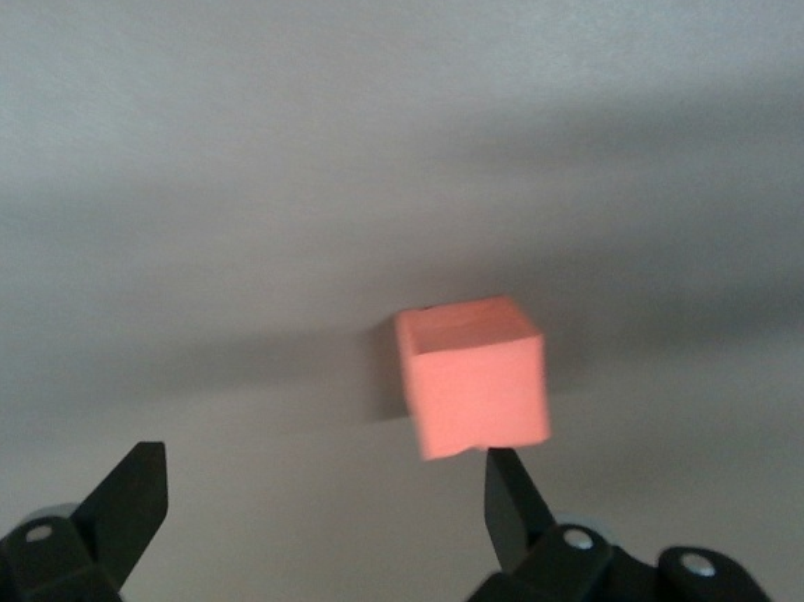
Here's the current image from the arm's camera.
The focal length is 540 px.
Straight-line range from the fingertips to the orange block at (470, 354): 109 millimeters.
